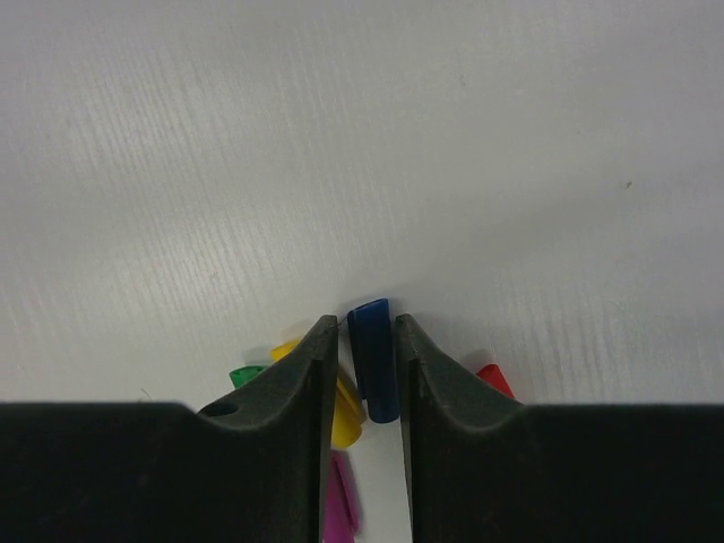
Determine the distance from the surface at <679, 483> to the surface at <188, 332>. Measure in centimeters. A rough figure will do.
16 cm
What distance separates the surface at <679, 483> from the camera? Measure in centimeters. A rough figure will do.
3 cm
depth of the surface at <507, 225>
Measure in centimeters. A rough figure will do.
14 cm
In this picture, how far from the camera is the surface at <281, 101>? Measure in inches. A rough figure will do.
6 in
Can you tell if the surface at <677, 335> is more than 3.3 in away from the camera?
Yes
